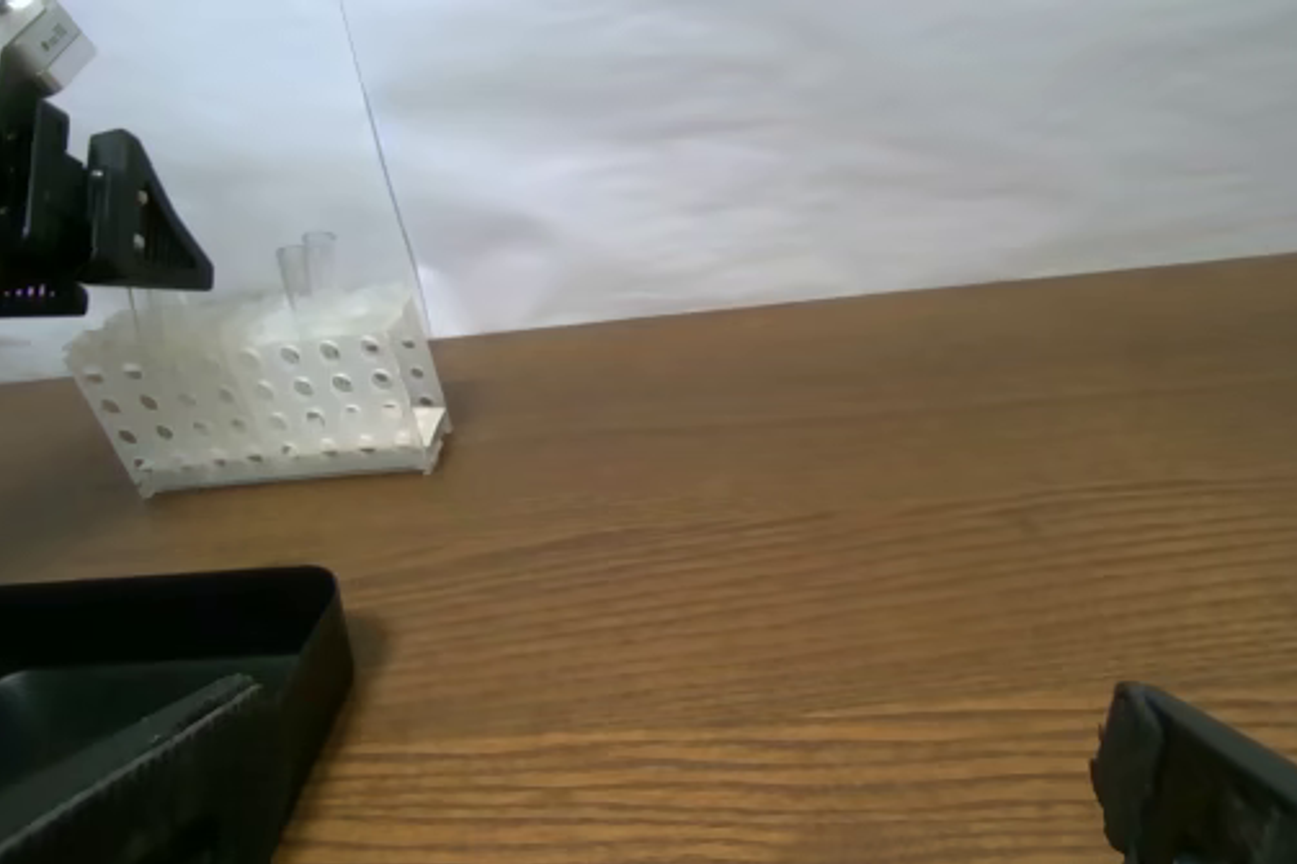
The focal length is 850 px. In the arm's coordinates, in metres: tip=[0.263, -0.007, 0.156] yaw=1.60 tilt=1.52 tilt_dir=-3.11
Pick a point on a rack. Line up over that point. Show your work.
Rack: pixel (266, 388)
Going straight down, the gripper lands: below the image
Offset right in the image ≈ -0.244 m
Offset up in the image ≈ 0.338 m
Image right, in the arm's axes = (cos(yaw), sin(yaw)) = (cos(1.60), sin(1.60)) = (-0.029, 1.000)
Image up, in the arm's axes = (-sin(yaw), cos(yaw)) = (-1.000, -0.029)
Move = offset right × image right + offset up × image up = -0.244 × (-0.029, 1.000) + 0.338 × (-1.000, -0.029) = (-0.331, -0.254) m
New position = tip + move = (0.263, -0.007) + (-0.331, -0.254) = (-0.068, -0.261) m
Length of the move = √((-0.331)² + (-0.254)²) = 0.417 m
Lined up already (within 0.02 m)? 0.417 ≥ 0.02, so no
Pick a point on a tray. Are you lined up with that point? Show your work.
Tray: pixel (101, 682)
Going straight down, the gripper lands: below the image
Offset right in the image ≈ -0.273 m
Offset up in the image ≈ 0.187 m
Image right, in the arm's axes = (cos(yaw), sin(yaw)) = (cos(1.60), sin(1.60)) = (-0.029, 1.000)
Image up, in the arm's axes = (-sin(yaw), cos(yaw)) = (-1.000, -0.029)
Move = offset right × image right + offset up × image up = -0.273 × (-0.029, 1.000) + 0.187 × (-1.000, -0.029) = (-0.179, -0.278) m
New position = tip + move = (0.263, -0.007) + (-0.179, -0.278) = (0.084, -0.285) m
Length of the move = √((-0.179)² + (-0.278)²) = 0.331 m
Lined up (within 0.02 m)? 0.331 ≥ 0.02, so no
